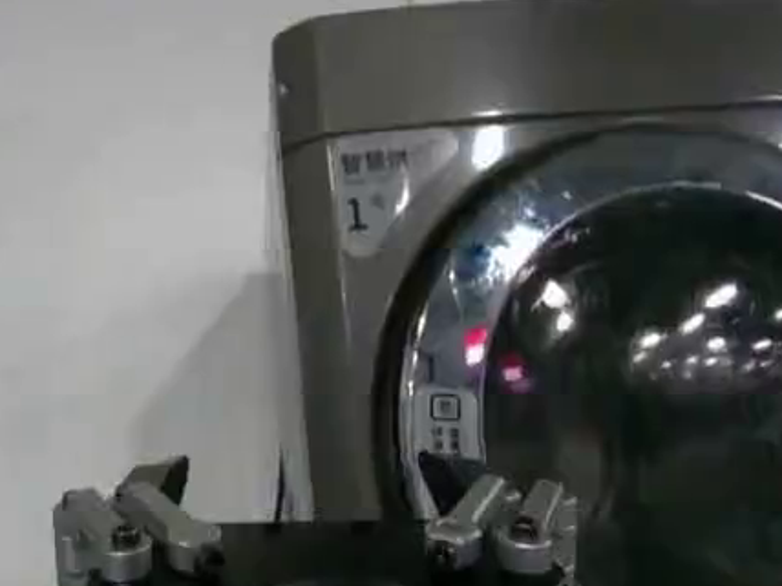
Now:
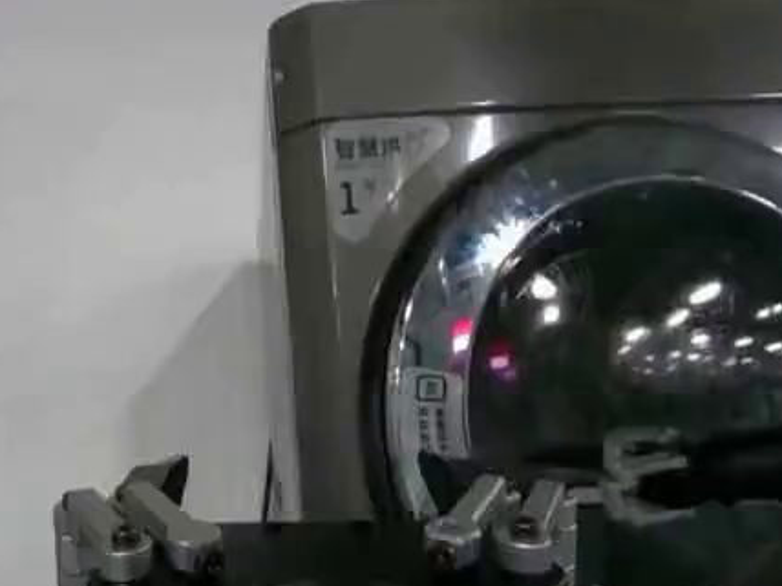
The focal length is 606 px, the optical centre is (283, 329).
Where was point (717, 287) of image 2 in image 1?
[734, 290]
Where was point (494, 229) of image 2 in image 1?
[505, 241]
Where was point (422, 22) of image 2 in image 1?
[427, 33]
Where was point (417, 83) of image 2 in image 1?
[423, 94]
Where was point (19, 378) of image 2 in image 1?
[26, 395]
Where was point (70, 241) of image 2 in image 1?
[75, 257]
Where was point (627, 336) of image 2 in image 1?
[643, 343]
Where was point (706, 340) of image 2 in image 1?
[723, 344]
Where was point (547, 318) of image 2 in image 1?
[561, 327]
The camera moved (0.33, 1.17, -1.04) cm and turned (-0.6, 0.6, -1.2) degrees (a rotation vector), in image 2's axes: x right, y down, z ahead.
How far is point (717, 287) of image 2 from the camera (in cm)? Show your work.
In image 1: (734, 290)
Lens distortion: small
Without the rotation = (734, 290) rotated by (0.6, -0.6, 1.2) degrees = (725, 293)
Disparity in x = 725 - 717 = 8 px, too small to triangulate
Estimated depth ~ 65.1 cm
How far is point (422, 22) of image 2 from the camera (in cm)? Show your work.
In image 1: (427, 33)
Lens distortion: small
Without the rotation = (427, 33) rotated by (0.6, -0.6, 1.2) degrees = (427, 29)
Disparity in y = 29 - 22 = 7 px, too small to triangulate
Estimated depth ~ 63.9 cm
